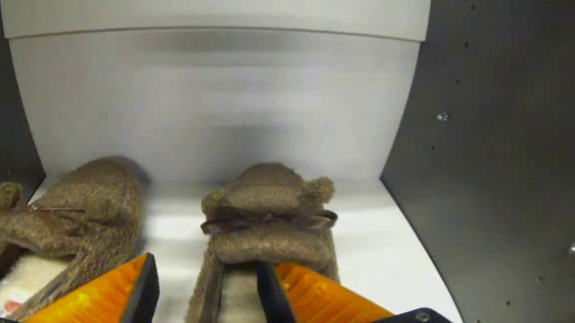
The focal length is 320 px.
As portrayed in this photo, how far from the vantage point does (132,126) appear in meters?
0.236

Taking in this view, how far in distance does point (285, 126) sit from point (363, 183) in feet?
0.368

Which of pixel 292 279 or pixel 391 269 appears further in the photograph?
pixel 391 269

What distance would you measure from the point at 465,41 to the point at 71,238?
28.7cm

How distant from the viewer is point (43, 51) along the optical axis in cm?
17.7

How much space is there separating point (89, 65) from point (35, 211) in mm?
130

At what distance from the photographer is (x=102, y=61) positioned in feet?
0.642

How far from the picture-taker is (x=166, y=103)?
22.9 cm

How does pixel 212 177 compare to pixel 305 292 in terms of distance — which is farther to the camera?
pixel 212 177

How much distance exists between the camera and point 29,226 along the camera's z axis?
0.417ft

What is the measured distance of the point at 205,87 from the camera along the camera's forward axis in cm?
22.8

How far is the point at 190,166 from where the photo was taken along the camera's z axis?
0.273 meters

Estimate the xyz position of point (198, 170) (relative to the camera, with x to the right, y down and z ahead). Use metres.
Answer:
(-0.077, 0.010, 0.277)

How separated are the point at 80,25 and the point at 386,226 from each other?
12.07 inches

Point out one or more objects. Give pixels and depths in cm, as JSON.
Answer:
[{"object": "shoe cabinet", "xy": [214, 92], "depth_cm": 23.2}]

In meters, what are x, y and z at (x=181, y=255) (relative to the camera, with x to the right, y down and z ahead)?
(-0.074, 0.082, 0.221)

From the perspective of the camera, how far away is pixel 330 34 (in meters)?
0.221

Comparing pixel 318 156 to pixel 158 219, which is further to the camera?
pixel 318 156
